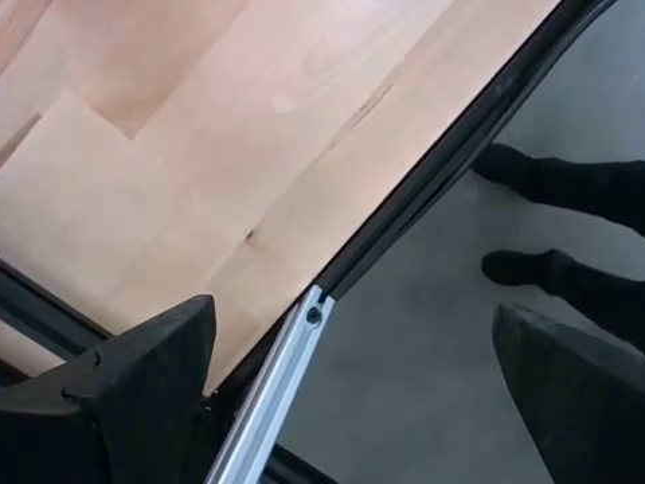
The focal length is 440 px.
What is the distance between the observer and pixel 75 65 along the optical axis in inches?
9.52

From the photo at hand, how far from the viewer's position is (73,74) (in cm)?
24.3

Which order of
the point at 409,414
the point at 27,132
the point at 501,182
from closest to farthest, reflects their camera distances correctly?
1. the point at 27,132
2. the point at 501,182
3. the point at 409,414

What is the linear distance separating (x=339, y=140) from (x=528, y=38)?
0.14 m

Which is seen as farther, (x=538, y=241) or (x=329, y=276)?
(x=538, y=241)

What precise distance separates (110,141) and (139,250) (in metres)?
0.07

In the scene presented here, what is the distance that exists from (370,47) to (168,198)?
15.4 cm

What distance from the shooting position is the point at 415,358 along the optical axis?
1.29 metres

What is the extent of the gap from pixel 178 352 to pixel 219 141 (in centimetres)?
20.2

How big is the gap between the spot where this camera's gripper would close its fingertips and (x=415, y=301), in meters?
1.17

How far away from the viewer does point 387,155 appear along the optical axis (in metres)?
0.28

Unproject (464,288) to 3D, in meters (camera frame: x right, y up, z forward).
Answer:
(0.410, -0.134, 1.258)

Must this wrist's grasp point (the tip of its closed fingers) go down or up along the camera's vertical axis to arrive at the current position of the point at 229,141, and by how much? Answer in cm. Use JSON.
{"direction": "up", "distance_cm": 8.1}

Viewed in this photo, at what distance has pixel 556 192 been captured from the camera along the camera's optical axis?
101.3 cm

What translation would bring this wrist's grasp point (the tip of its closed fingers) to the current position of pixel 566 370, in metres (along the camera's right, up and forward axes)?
(0.036, -0.004, -0.028)

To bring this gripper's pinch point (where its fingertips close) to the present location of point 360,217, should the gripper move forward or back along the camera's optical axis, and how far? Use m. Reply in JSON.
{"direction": "forward", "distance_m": 0.179}

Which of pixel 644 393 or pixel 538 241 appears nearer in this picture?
pixel 644 393

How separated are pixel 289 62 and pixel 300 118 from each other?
33 mm

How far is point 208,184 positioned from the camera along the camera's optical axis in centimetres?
26.8

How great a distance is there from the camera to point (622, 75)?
119.0 centimetres

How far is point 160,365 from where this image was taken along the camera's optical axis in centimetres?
7.5

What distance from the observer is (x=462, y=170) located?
0.959ft

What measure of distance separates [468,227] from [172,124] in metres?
1.08

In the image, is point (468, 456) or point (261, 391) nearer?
point (261, 391)

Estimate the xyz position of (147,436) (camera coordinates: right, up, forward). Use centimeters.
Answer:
(-2.9, -3.2, 7.2)

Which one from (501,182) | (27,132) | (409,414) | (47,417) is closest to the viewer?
(47,417)

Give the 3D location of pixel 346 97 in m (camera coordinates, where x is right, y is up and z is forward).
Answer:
(0.014, 0.089, 0.270)
